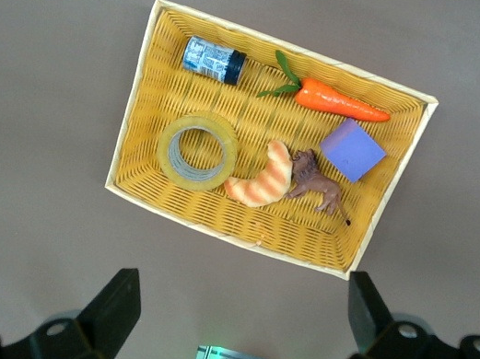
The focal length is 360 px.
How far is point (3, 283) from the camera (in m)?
0.624
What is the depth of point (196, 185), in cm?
51.4
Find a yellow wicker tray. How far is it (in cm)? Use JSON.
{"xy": [286, 230], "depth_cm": 55.9}
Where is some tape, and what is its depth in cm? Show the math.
Pixel: (190, 178)
Opposite edges: (158, 150), (237, 150)
Span in the image = 237 - 158 = 79 px
Actual span ≈ 11.2 cm
Distance from the camera = focal length × actual span / span in the image = 360 × 11.2 / 79 = 51.0 cm
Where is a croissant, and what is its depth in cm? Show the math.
Pixel: (263, 190)
Opposite edges: (239, 201), (290, 157)
Span in the image = √((290 - 239)² + (201 - 157)²) = 67 px
Actual span ≈ 10.1 cm
Distance from the camera = focal length × actual span / span in the image = 360 × 10.1 / 67 = 54.3 cm
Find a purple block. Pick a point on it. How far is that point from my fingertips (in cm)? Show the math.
Where the fingertips would meet: pixel (247, 279), depth ≈ 16.4 cm
Purple block: pixel (352, 150), depth ≈ 48.1 cm
Ahead = object depth - fingertip depth = 48.1 - 16.4 = 31.7 cm
Right of the fingertips ≈ 12.0 cm
Down from the fingertips ≈ -5.9 cm
Straight-line distance = √(ahead² + right² + down²) = √(31.7² + 12.0² + (-5.9)²) = 34.4 cm
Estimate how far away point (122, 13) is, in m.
0.515
